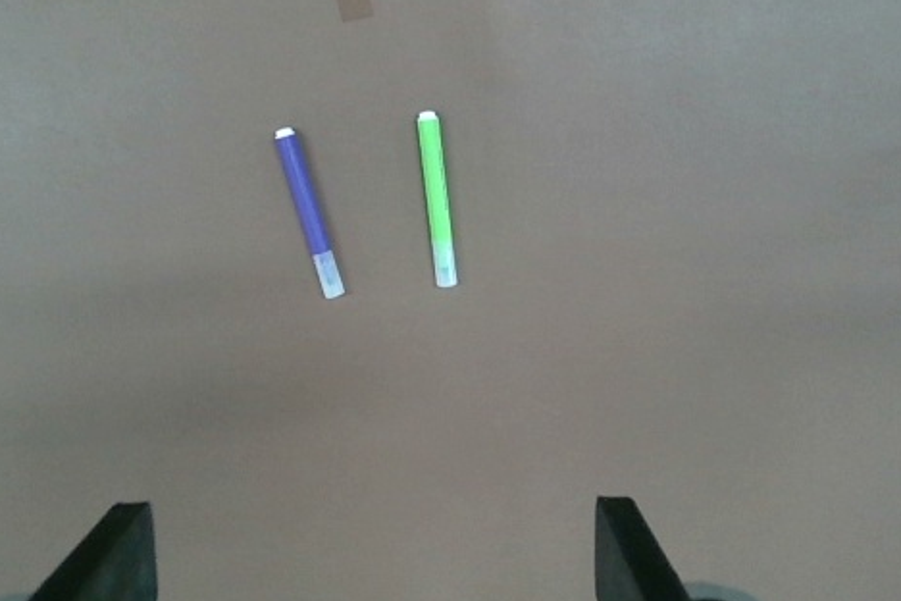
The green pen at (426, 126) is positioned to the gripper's right.
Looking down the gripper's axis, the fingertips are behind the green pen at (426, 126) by 40.1 centimetres.
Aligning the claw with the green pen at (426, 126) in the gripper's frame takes 1.0 centimetres to the right and 10.6 centimetres up.
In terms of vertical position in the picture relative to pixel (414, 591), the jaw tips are further up.
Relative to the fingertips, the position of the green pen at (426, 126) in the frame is higher.
